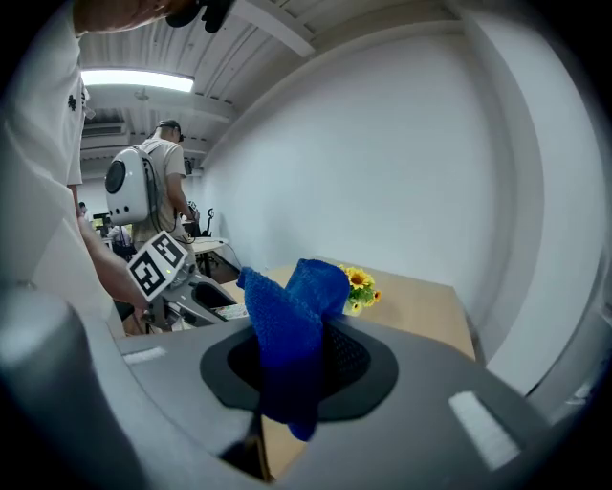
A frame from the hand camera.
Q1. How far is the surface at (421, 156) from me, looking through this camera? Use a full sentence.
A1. The photo places the surface at (421, 156) at a depth of 60 cm.

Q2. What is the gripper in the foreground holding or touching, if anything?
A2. A fuzzy blue cloth

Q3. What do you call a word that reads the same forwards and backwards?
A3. A palindrome

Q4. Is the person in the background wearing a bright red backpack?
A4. No, the backpack is white with a black round part.

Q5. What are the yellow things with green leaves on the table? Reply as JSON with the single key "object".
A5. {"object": "sunflowers"}

